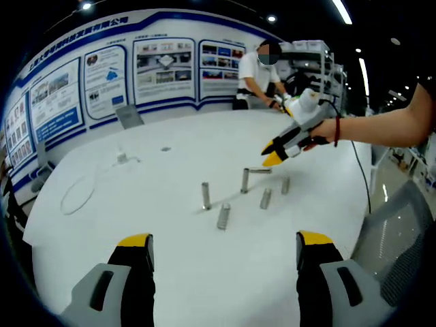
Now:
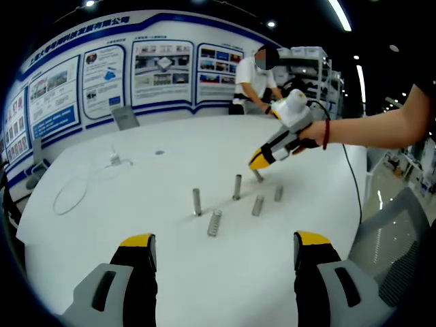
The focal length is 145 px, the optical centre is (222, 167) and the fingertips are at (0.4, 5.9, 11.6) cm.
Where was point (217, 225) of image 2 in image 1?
[226, 218]
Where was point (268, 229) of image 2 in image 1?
[275, 223]
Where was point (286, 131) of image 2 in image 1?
[297, 128]
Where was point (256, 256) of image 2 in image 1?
[264, 249]
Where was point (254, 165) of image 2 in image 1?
[267, 161]
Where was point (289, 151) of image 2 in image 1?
[301, 148]
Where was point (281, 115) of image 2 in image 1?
[293, 113]
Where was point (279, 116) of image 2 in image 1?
[292, 114]
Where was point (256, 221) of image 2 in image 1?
[264, 214]
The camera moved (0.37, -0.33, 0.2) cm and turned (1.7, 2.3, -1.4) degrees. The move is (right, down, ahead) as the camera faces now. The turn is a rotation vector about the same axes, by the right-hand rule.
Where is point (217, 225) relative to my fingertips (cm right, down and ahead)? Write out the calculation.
Match in image 1: (226, 218)
Lens distortion: small
Without the rotation = (226, 218) rotated by (-1.7, -2.3, 1.4) degrees = (219, 223)
Parallax in x = 219 - 217 = 2 px, too small to triangulate
Estimated depth: about 24.0 cm
Right of the camera: about -0.8 cm
Down from the camera: about 10.2 cm
From the fingertips = (right, down, depth) - fingertips = (-0.8, 10.2, 24.0) - (0.4, 5.9, 11.6) = (-1.2, 4.3, 12.4) cm
Between the fingers? no
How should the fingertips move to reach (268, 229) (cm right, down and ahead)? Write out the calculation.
Match in image 1: (275, 223)
Lens distortion: small
Without the rotation = (275, 223) rotated by (-1.7, -2.3, 1.4) degrees = (268, 228)
Parallax in y = 228 - 229 = -1 px, too small to triangulate
Estimated depth: about 23.4 cm
Right of the camera: about 8.2 cm
Down from the camera: about 11.1 cm
From the fingertips = (right, down, depth) - fingertips = (8.2, 11.1, 23.4) - (0.4, 5.9, 11.6) = (7.8, 5.2, 11.8) cm
Between the fingers? no
